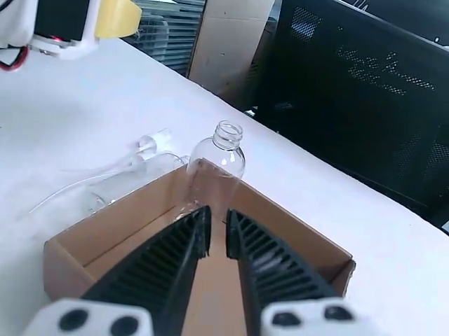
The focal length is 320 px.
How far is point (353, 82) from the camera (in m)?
0.53
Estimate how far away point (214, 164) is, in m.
0.22
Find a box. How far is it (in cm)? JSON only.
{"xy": [92, 252], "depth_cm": 22.2}
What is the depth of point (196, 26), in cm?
101.4
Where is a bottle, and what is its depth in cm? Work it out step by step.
Pixel: (215, 167)
Edge pixels: (187, 167), (240, 179)
Apparent size = sqrt((240 - 187)^2 + (179 - 167)^2) = 54 px
Actual size: about 3.9 cm
Depth = focal length * actual size / apparent size = 320 * 3.9 / 54 = 23.1 cm
